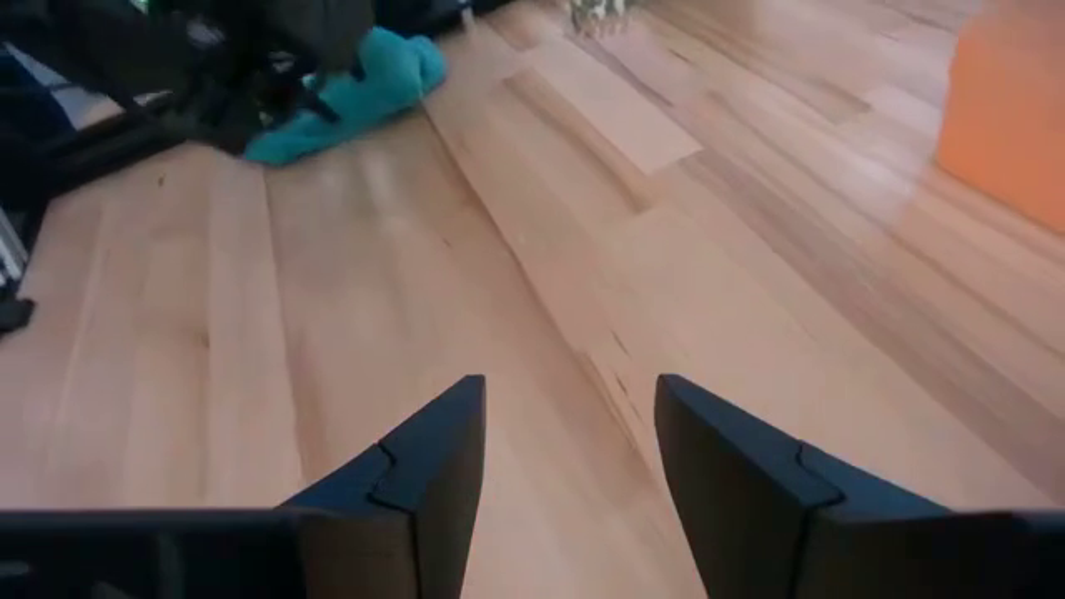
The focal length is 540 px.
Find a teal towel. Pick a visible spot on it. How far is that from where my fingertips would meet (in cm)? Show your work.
Where the fingertips would meet: pixel (583, 394), depth ≈ 10.9 cm
Teal towel: pixel (355, 89), depth ≈ 40.7 cm
Ahead = object depth − fingertip depth = 40.7 − 10.9 = 29.8 cm
Right of the fingertips ≈ -14.3 cm
Down from the fingertips ≈ -18.0 cm
Total distance = √(ahead² + right² + down²) = √(29.8² + (-14.3)² + (-18.0)²) = 37.6 cm
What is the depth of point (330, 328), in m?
0.30
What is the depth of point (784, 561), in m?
0.06
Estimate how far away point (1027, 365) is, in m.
0.21
